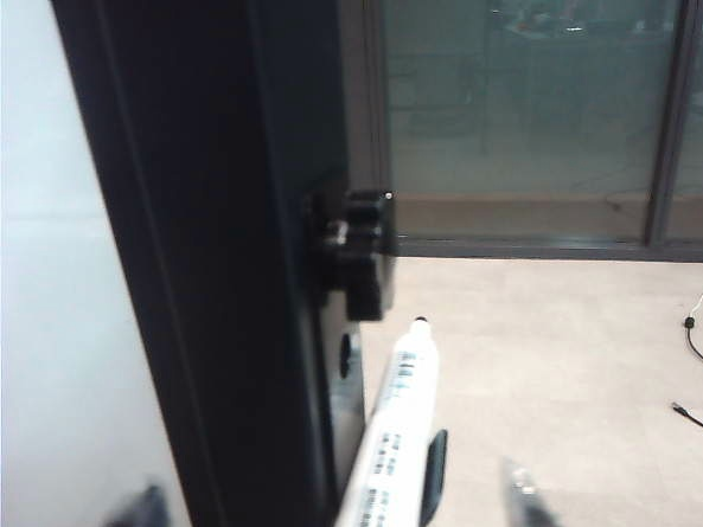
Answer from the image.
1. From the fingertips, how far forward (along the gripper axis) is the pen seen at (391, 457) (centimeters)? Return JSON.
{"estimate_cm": 1.1}
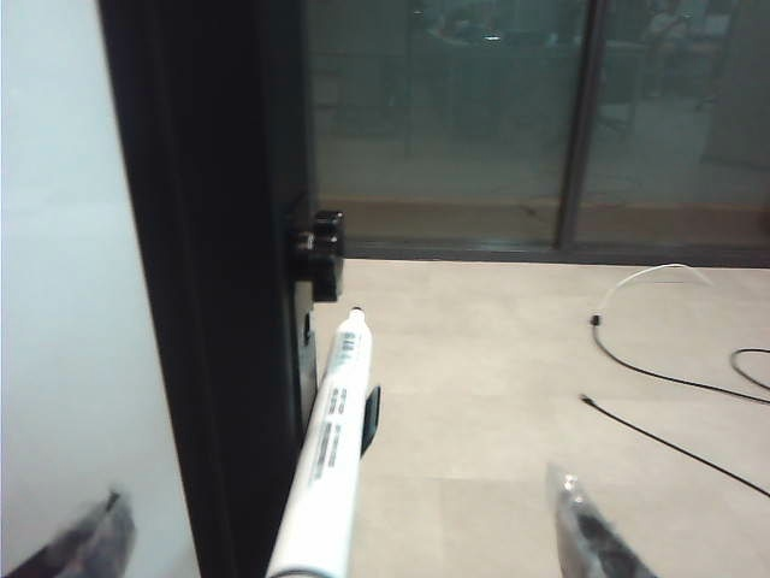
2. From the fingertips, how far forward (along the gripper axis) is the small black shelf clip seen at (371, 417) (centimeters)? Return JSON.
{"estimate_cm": 4.9}
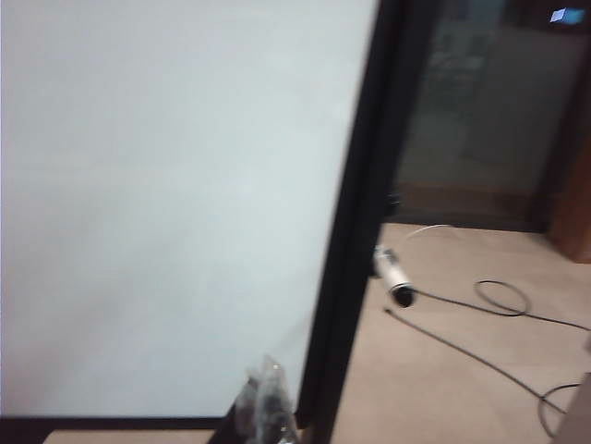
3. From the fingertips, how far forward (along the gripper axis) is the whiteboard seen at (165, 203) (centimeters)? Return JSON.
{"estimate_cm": 19.0}
